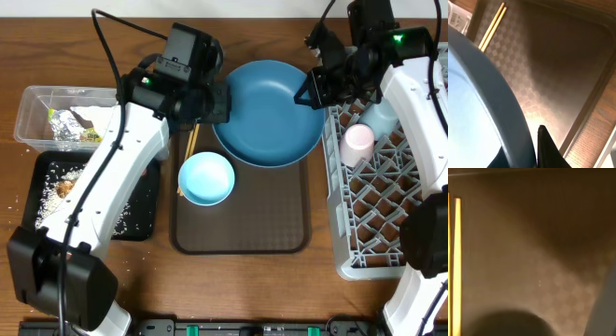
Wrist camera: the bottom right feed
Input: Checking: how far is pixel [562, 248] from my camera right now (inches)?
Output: approx. 11.6 inches
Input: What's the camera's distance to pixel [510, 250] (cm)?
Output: approx. 28.7 centimetres
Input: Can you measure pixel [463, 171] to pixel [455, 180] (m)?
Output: approx. 0.013 metres
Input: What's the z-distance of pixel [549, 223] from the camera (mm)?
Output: approx. 296 millimetres
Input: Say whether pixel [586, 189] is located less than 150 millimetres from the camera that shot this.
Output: nope
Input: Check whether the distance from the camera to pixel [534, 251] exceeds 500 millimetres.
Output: nope
